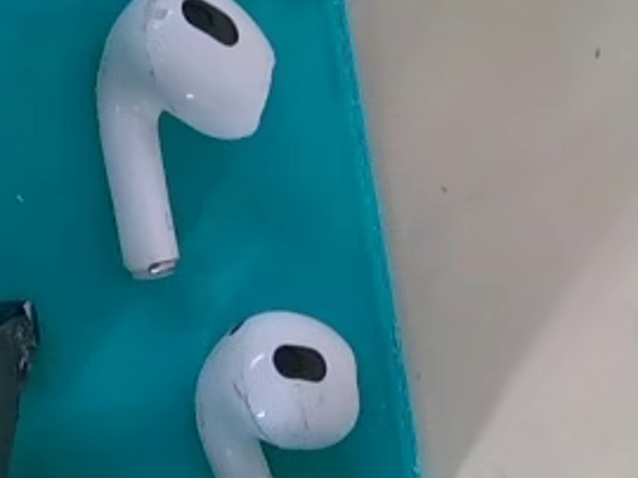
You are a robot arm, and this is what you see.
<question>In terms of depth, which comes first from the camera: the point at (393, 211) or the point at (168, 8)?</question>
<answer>That's the point at (168, 8).</answer>
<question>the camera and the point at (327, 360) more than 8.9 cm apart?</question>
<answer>yes</answer>
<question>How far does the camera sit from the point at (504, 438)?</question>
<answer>About 13.7 cm from the camera.</answer>
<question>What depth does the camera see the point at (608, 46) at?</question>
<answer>Approximately 13.7 cm.</answer>
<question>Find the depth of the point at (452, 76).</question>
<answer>I'd say 13.1 cm.</answer>
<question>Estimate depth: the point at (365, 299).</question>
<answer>The point at (365, 299) sits about 13.0 cm away.</answer>
